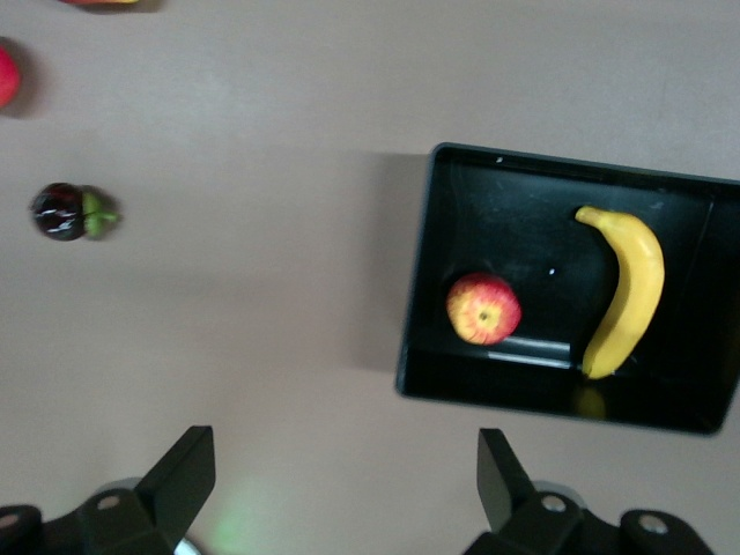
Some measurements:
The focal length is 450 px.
The alignment correction needed for the apple at <483, 311> in the end effector's frame is 0.119 meters to the right and 0.009 meters up.
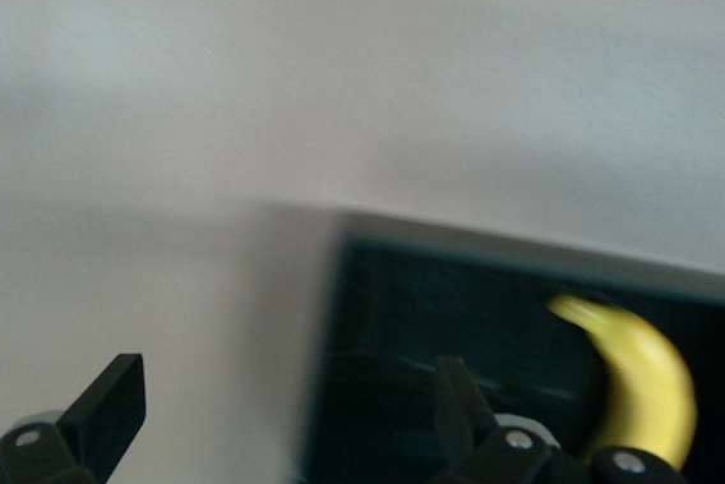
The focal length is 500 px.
The alignment correction needed for the banana at <650, 413> in the end effector's frame is 0.234 meters to the right and 0.100 meters down.
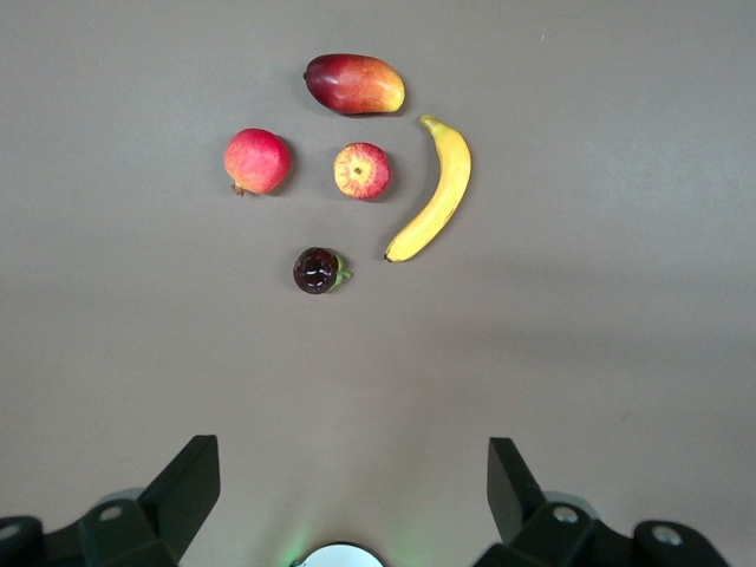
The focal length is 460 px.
The alignment correction needed for the banana in the end effector's frame is 0.073 meters to the right and 0.113 meters up.
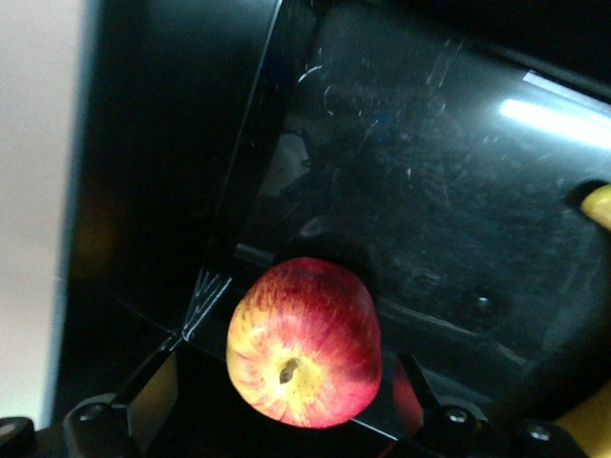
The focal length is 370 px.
The alignment correction needed for the apple at <304, 352> in the end effector's frame is 0.009 meters to the right and 0.017 meters up.
